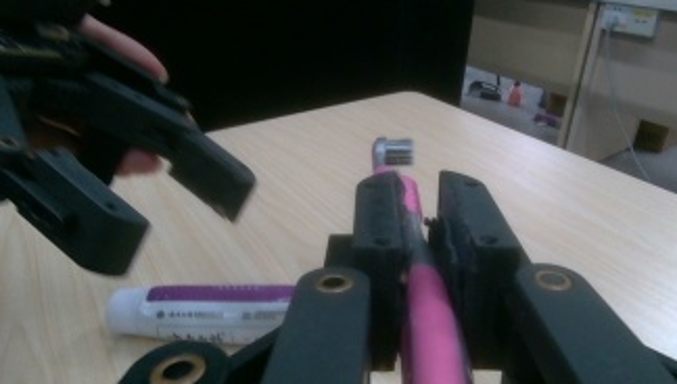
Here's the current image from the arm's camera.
- Please compute the straight-line distance between the tube seen at (209, 307) and pixel (278, 201). Roughly is fine.
- 163 mm or so.
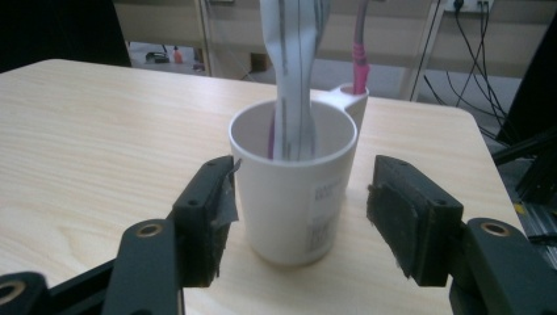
- Please compute the straight-line distance between the tube seen at (298, 64) and pixel (158, 118). Roughly is fine.
- 312 mm or so.
